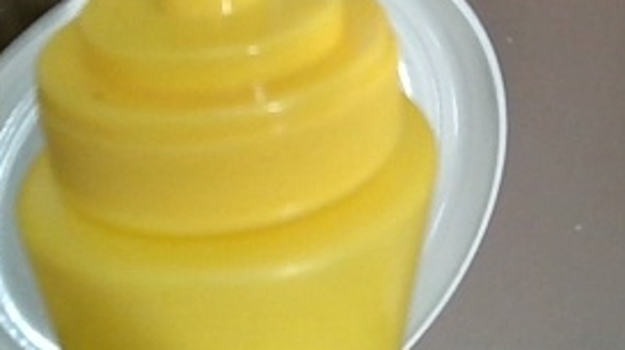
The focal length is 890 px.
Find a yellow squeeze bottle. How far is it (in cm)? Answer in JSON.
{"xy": [225, 204], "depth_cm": 7.8}
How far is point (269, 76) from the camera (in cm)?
7.8
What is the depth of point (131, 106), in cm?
7.8
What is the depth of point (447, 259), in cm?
34.5
